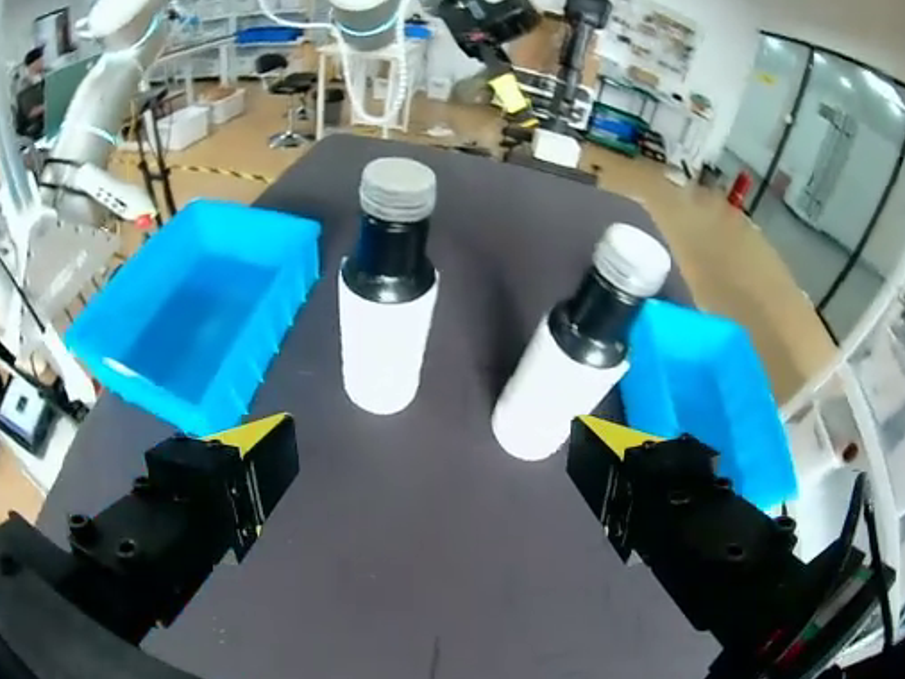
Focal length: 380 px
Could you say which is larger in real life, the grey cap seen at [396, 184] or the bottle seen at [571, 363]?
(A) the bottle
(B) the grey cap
A

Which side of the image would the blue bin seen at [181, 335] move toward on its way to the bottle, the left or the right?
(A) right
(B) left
A

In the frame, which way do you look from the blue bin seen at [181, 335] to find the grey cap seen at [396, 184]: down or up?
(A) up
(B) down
A

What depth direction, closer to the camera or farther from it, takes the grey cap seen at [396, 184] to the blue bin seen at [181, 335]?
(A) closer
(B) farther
B

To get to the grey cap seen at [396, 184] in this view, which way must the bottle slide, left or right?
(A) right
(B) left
B

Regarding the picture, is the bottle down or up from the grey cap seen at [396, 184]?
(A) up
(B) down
B

